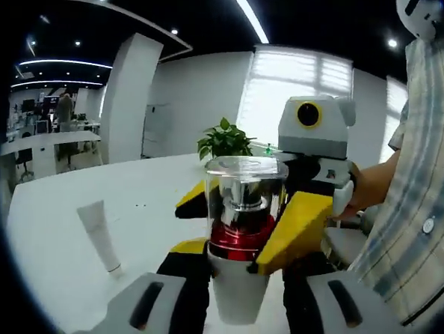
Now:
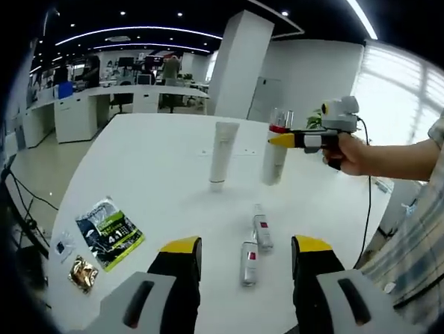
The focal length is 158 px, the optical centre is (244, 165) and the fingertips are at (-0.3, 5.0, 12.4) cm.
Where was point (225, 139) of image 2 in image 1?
[95, 226]
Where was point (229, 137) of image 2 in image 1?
[99, 221]
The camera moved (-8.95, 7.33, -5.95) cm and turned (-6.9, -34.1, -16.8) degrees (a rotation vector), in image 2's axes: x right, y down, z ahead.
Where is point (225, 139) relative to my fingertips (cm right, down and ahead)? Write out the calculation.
Same point in image 1: (95, 226)
Lens distortion: too large to triangulate
Depth ~ 34.7 cm
Right of the camera = (x - centre x) * depth / focal length = (225 - 244) * 34.7 / 158 = -4.2 cm
Down from the camera = (y - centre y) * depth / focal length = (139 - 165) * 34.7 / 158 = -5.7 cm
Offset = (right, down, depth) - fingertips = (-4.2, -5.7, 34.7) - (-0.3, 5.0, 12.4) = (-3.9, -10.7, 22.3) cm
Would closing now pinch that exact spot? no
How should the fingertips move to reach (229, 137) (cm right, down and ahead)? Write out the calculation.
Same point in image 1: (99, 221)
Lens distortion: too large to triangulate
Depth ~ 35.1 cm
Right of the camera ~ -3.2 cm
Down from the camera ~ -6.4 cm
Offset = (right, down, depth) - fingertips = (-3.2, -6.4, 35.1) - (-0.3, 5.0, 12.4) = (-2.9, -11.4, 22.7) cm
Would closing now pinch that exact spot? no
